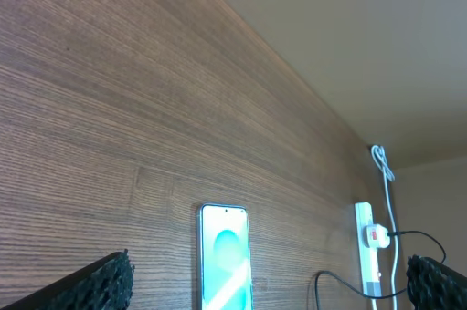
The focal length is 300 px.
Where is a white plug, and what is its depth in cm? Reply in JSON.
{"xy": [376, 232], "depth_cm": 63.1}
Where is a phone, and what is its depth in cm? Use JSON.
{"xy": [225, 296], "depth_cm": 29.2}
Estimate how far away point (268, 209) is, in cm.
39.9
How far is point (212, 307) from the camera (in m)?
0.276
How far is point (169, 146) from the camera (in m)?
0.288
